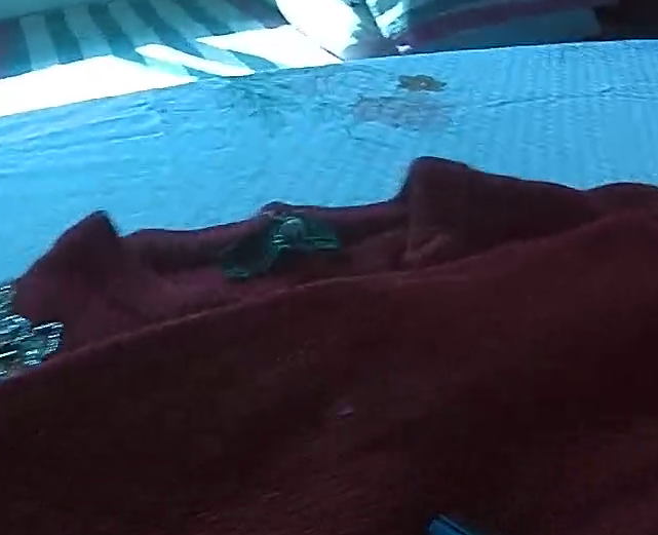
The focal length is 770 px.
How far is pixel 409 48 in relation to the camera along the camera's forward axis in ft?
3.92

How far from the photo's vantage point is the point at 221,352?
0.551 feet

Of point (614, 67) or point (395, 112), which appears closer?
point (395, 112)

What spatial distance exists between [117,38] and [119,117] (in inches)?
45.49

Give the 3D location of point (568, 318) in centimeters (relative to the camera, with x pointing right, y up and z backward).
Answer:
(6.1, -1.2, -18.7)

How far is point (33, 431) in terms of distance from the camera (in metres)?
0.15

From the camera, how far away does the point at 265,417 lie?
0.525ft

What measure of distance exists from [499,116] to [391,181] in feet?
0.34

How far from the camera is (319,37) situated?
1353mm

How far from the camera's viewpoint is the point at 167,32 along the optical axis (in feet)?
4.79

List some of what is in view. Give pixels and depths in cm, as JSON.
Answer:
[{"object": "dark red sweater", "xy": [276, 453], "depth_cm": 15.6}]

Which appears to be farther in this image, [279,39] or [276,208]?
[279,39]

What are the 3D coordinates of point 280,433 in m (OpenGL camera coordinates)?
(-0.010, -0.035, -0.159)

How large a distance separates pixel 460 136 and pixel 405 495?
9.75 inches

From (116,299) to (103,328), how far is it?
0.01 meters

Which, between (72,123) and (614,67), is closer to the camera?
(72,123)

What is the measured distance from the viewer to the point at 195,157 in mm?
340

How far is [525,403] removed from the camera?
169 mm
